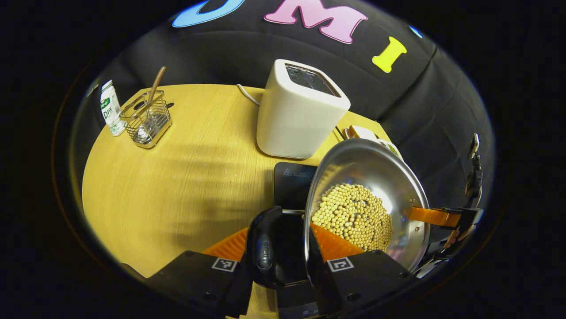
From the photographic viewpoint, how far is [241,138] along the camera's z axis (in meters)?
0.253

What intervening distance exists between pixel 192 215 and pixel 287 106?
19.7 cm

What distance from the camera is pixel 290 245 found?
0.125m

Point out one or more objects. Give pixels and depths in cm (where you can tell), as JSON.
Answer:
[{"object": "white toaster", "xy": [300, 110], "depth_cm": 15.3}, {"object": "steel pot", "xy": [376, 177], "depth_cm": 22.4}, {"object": "yellow table", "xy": [176, 185], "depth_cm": 16.3}, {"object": "wire basket", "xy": [145, 117]}, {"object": "black induction cooktop", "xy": [292, 184], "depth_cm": 18.9}, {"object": "bottle", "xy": [108, 108]}]

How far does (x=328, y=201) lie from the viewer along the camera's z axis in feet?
0.624

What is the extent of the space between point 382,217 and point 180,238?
0.326 m

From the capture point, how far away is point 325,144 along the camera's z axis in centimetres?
31.1

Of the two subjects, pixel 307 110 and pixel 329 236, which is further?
pixel 307 110

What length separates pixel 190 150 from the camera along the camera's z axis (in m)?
0.205

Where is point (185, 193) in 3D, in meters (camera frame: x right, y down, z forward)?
(-0.138, 0.051, 0.162)

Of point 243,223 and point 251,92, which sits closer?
point 243,223

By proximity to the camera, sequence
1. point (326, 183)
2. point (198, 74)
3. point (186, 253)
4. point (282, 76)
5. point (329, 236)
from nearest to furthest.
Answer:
point (186, 253)
point (329, 236)
point (282, 76)
point (326, 183)
point (198, 74)

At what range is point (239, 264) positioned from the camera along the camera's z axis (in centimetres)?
6.2

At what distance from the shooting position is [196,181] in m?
0.179

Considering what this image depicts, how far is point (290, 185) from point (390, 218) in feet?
0.733

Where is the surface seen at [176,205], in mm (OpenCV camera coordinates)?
(-147, 69, 146)

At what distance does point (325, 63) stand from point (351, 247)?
61.3cm

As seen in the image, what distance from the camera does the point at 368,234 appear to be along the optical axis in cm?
17.0
